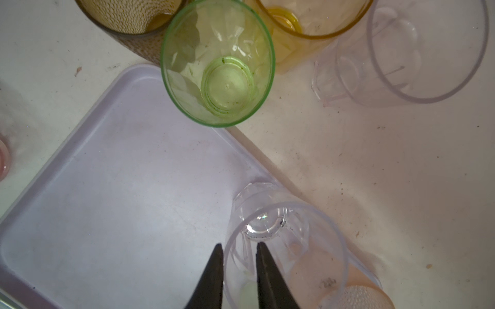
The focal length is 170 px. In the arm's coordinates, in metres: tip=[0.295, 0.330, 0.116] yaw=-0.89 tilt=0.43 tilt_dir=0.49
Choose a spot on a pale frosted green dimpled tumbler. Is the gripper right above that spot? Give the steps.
Pale frosted green dimpled tumbler: pixel (236, 65)
Spot straight below the gripper: (232, 197)
Gap right in the image ≈ 0.002 m
Gap up in the image ≈ 0.135 m
Image right, in the arm's axes = (cos(yaw), sin(yaw)) = (cos(-0.89), sin(-0.89)) = (0.629, -0.777)
Image up, in the arm's axes = (-sin(yaw), cos(yaw)) = (0.777, 0.629)
Move = gap right × image right + gap up × image up = 0.002 × (0.629, -0.777) + 0.135 × (0.777, 0.629) = (0.106, 0.083) m
Target = tip + move = (0.295, 0.330) + (0.106, 0.083) = (0.401, 0.413) m
Length of the move = √(0.106² + 0.083²) = 0.135 m
Lined up (within 0.02 m)? 0.135 ≥ 0.02, so no
